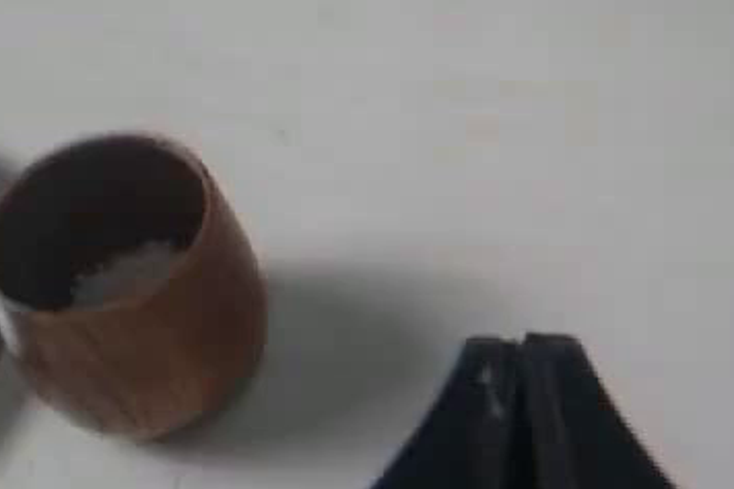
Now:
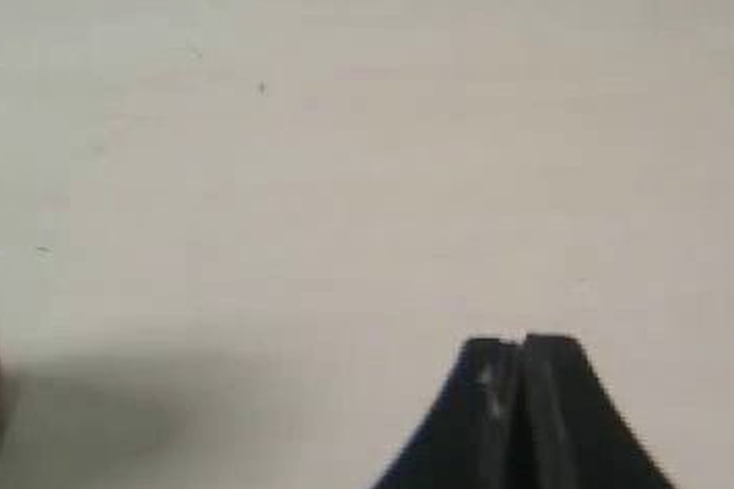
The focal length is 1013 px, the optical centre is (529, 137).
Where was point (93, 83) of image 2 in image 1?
out of view
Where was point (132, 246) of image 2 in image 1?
[362, 142]
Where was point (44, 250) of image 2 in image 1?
[278, 137]
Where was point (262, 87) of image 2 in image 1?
out of view
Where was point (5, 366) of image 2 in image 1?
[255, 267]
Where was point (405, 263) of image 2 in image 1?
[630, 191]
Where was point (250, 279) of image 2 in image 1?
[477, 194]
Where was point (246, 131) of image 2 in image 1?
[463, 9]
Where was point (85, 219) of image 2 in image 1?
[314, 104]
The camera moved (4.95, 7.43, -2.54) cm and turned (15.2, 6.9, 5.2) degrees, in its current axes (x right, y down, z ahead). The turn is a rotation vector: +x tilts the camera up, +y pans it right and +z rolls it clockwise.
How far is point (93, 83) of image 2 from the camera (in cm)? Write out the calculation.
In image 1: out of view, so can't triangulate
Estimated depth ≈ 52.6 cm
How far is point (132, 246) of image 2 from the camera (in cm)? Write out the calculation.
In image 1: (362, 142)
Lens distortion: small
Corrected for the turn = (362, 142) rotated by (-15.2, -6.9, -5.2) degrees = (237, 444)
Shift in y = 444 - 246 = 198 px
Pixels from centre = 444 - 137 = 307 px
Depth = (focal length * move down - pixels from centre * move ahead) / shift = (1013 * 7.43 - 307 * (-2.54)) / 198 = (7526.59 - (-779.78)) / 198 = 8306.37 / 198 = 42.0 cm
